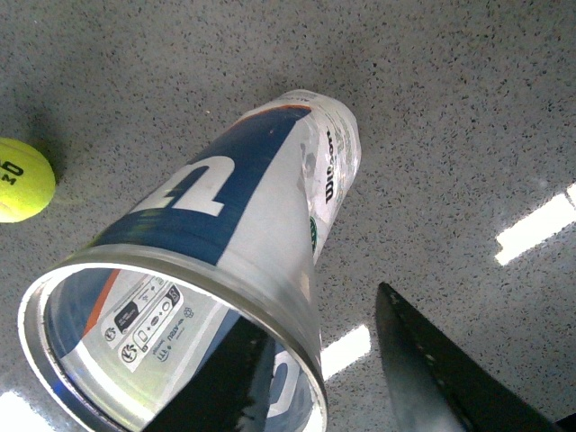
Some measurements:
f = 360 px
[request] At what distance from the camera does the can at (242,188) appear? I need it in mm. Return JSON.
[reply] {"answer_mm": 97}
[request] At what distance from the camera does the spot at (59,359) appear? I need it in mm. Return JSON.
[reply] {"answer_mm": 98}
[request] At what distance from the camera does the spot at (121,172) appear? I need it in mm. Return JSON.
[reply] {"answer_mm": 302}
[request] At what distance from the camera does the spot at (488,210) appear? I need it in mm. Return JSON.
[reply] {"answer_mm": 266}
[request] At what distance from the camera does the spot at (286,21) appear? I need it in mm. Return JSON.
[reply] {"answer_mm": 254}
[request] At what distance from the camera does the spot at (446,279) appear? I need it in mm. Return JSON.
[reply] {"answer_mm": 284}
